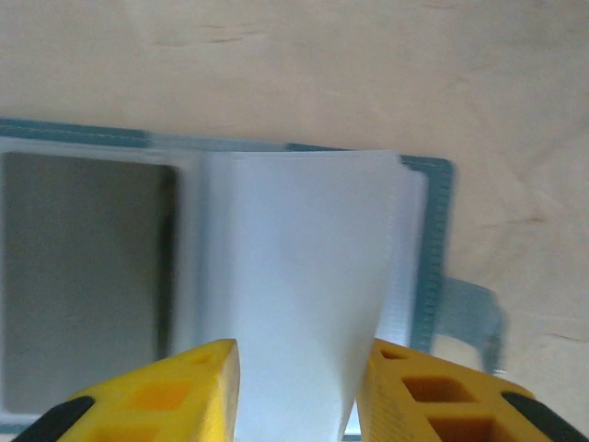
> Depth estimate for the point at (121, 265), please.
1) 24 cm
2) 12 cm
3) 48 cm
4) 6 cm
2
> What is the distance between the point at (382, 238) and the point at (265, 296), measured point to point?
1) 4 cm
2) 2 cm
1
> Quick one: depth of the point at (265, 296)?
1) 17 cm
2) 12 cm
2
> What depth does the camera see the point at (42, 168) at?
1) 11 cm
2) 6 cm
1
> does the point at (180, 130) exceed 20 cm in distance from the camera
1) No
2) Yes
1
> camera to the point at (129, 227) distance pls
1) 24 cm
2) 11 cm
3) 50 cm
2
> does the camera sit more than 5 cm from the point at (324, 46)
1) Yes
2) No
1
